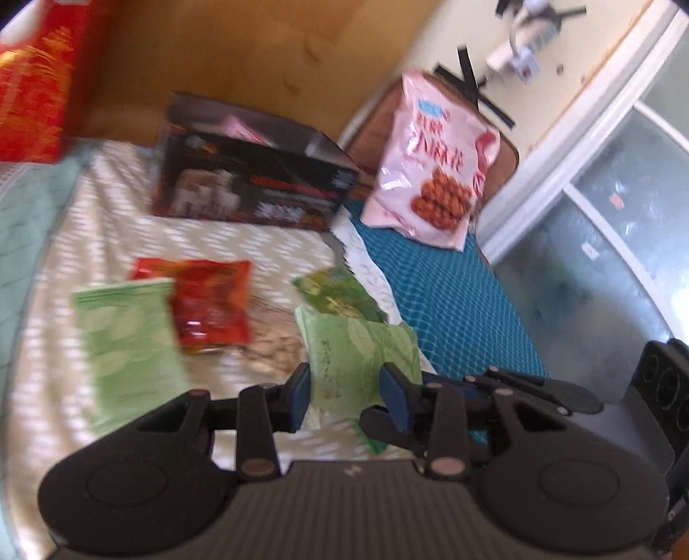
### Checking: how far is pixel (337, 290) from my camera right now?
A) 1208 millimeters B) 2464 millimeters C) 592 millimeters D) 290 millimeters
D) 290 millimeters

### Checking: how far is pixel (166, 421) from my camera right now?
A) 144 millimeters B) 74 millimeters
B) 74 millimeters

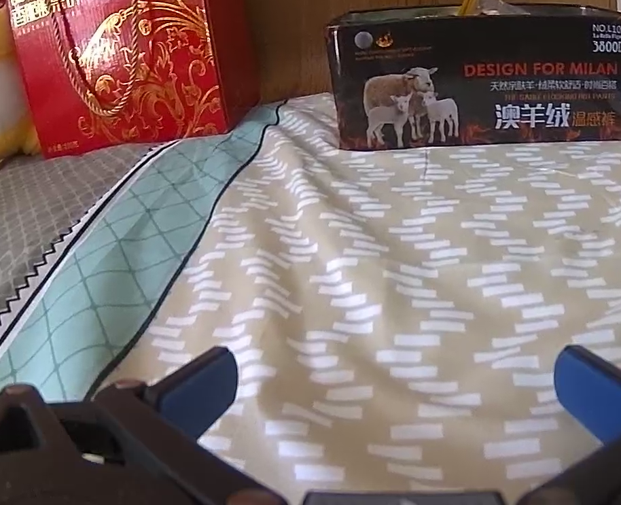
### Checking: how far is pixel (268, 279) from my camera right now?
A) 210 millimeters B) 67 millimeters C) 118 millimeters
A) 210 millimeters

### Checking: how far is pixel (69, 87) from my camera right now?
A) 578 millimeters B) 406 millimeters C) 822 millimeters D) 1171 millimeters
B) 406 millimeters

